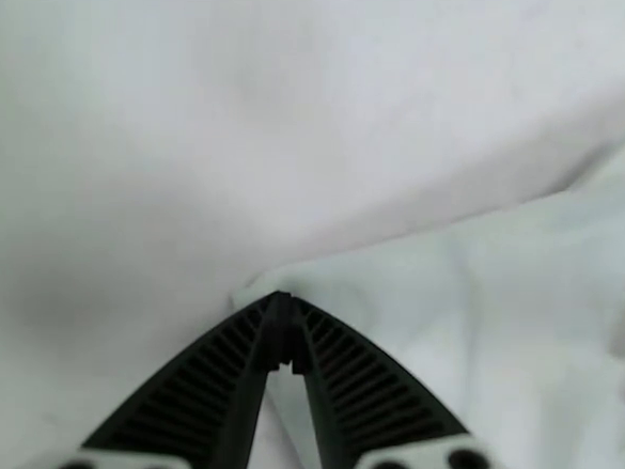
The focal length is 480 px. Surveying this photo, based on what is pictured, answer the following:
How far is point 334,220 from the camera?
12.3 cm

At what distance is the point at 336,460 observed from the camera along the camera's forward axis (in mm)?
83

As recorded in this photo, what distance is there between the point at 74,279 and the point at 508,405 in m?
0.13

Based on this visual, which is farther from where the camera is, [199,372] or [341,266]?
[341,266]

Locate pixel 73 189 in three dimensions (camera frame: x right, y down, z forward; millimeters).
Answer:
(-59, -11, 119)

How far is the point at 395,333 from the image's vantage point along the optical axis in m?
0.14

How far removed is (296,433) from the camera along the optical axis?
14.2 centimetres

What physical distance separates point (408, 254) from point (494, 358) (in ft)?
0.14

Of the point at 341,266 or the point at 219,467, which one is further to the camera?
the point at 341,266

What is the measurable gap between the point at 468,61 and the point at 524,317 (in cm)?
7.2

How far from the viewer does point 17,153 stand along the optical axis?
0.12m

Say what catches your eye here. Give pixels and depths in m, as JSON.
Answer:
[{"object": "white shirt", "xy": [484, 337], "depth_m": 0.138}]

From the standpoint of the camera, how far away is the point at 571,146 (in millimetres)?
118

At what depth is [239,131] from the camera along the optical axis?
0.12 meters

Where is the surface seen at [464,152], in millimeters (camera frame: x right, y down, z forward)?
(37, -20, 118)

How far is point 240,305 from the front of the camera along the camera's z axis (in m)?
0.13

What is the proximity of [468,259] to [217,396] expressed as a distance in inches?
2.93

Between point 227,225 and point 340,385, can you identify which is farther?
point 227,225
